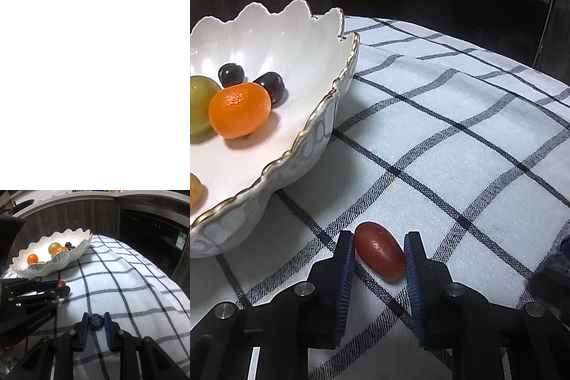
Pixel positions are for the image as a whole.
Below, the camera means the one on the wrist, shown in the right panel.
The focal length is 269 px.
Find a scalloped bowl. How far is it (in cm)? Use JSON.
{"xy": [313, 137], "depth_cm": 10.8}
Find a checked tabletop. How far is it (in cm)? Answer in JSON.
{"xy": [470, 146], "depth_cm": 17.5}
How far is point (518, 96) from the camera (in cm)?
18.5
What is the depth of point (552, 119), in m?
0.17
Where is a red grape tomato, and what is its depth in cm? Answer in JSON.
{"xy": [380, 257], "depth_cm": 11.5}
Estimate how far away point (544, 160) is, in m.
0.16
